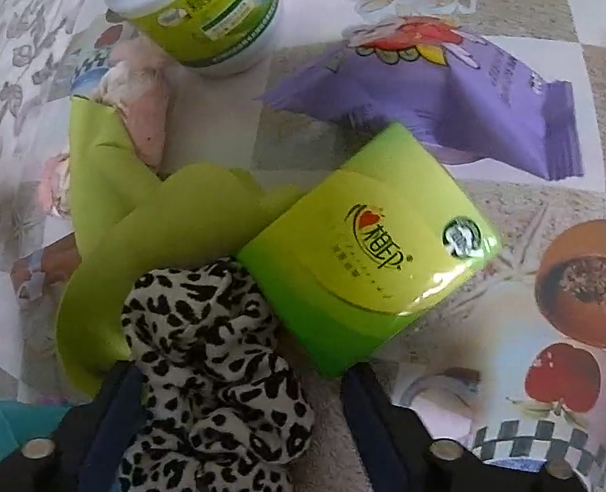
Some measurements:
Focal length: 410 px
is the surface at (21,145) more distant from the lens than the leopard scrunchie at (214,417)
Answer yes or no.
Yes.
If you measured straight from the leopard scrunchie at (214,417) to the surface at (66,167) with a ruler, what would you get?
Roughly 13.6 centimeters.
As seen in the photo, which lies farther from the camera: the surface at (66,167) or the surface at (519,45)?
My answer is the surface at (66,167).
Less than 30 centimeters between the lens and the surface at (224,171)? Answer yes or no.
Yes.
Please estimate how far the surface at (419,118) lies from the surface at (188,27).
Around 9.2 centimeters, point to point.
